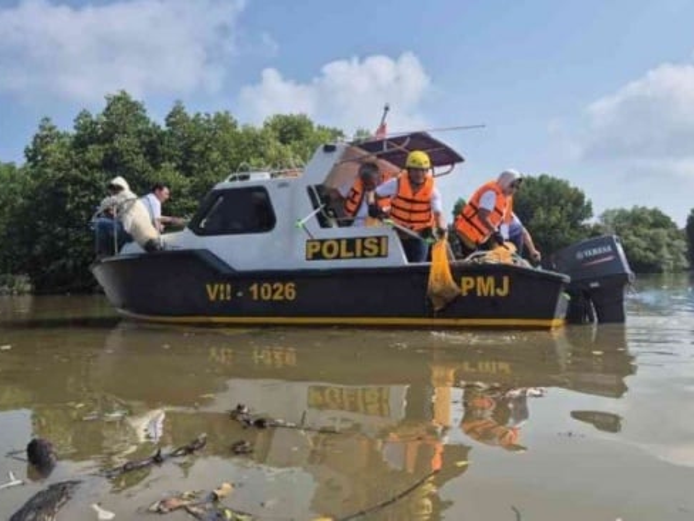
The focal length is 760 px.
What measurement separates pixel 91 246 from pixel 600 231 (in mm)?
42380

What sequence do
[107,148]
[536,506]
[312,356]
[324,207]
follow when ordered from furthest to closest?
[107,148], [324,207], [312,356], [536,506]

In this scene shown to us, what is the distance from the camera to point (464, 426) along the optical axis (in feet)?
12.3

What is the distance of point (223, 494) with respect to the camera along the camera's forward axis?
9.16 ft

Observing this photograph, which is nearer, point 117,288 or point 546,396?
point 546,396

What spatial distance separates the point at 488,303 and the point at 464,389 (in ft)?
12.6

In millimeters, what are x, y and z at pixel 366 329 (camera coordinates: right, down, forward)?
(229, 816, 8953)

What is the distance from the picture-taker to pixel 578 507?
2.57 metres

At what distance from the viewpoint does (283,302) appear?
942 centimetres

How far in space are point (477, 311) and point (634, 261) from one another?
6191 centimetres

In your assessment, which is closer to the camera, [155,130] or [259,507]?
[259,507]

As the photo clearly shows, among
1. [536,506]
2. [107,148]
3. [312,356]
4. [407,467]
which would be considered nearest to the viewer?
[536,506]

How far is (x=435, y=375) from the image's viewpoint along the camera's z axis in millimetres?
5365

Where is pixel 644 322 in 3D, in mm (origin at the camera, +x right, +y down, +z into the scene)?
(3748, 779, 9349)

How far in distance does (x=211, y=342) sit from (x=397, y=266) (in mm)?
2300

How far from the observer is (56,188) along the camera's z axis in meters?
26.5

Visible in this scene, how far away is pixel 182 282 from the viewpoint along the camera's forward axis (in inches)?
397

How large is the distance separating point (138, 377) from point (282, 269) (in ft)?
13.2

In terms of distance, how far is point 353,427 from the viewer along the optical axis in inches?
150

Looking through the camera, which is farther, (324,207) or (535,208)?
(535,208)

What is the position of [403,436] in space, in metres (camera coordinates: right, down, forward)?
(0.27, 0.83, 3.59)

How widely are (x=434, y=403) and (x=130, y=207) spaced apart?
733 cm

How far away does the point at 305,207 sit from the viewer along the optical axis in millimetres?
9532
